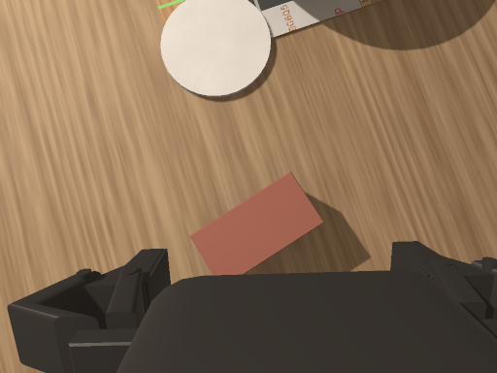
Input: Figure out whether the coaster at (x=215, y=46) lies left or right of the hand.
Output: Left.
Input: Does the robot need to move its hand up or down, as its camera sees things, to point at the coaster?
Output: Up.
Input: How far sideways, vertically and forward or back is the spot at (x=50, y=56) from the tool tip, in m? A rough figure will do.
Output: 0.19 meters left, 0.10 meters up, 0.18 meters forward.
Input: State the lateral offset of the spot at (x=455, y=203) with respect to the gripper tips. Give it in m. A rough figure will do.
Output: 0.16 meters right.
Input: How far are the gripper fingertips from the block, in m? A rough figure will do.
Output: 0.08 meters.
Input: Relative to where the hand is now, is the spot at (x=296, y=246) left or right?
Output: Right.
